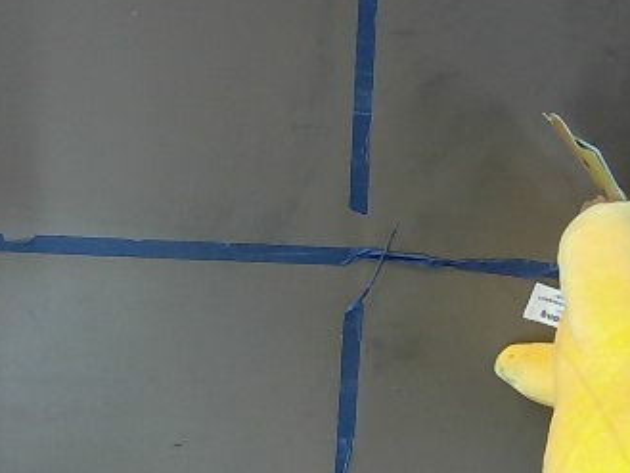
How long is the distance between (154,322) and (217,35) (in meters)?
0.16

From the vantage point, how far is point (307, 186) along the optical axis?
0.47 metres

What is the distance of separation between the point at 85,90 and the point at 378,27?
15.7cm

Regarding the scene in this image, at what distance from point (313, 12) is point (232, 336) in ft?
0.58

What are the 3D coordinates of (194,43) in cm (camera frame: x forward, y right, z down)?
(46.6, -6.3, -10.1)

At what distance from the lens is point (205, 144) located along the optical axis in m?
0.47

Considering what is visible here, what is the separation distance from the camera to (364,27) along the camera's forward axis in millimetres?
467

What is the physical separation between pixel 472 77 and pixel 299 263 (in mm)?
134

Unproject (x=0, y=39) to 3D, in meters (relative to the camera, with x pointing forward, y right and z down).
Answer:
(0.463, -0.164, -0.103)

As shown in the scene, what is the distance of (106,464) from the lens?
484 mm

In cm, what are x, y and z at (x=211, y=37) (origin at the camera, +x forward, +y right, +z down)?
(46.5, -5.4, -10.4)

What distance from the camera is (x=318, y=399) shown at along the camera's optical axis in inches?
19.05

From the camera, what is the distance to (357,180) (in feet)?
1.55

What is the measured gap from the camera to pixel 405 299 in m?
0.48

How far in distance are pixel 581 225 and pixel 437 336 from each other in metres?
0.13

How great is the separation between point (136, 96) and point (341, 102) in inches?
4.24

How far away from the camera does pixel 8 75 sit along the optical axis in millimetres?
464

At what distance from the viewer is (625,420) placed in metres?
0.32
